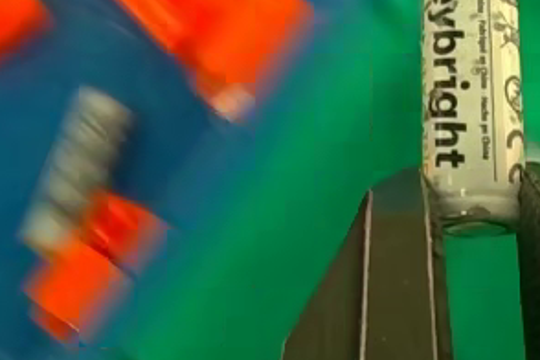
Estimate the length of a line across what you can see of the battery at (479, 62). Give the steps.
Physical span ≈ 1.3 cm
Opposite edges: (423, 64), (520, 62)
Span in the image = sqrt((520 - 423)^2 + (64 - 62)^2) = 97 px
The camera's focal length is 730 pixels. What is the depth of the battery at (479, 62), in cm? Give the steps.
Distance = focal length * physical span / span in the image = 730 * 1.3 / 97 = 9.8 cm
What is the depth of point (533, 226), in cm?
8.2
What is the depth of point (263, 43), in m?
0.196
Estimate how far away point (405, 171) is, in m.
0.093
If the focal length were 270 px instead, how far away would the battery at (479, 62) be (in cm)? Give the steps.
Distance = focal length * physical span / span in the image = 270 * 1.3 / 97 = 3.6 cm
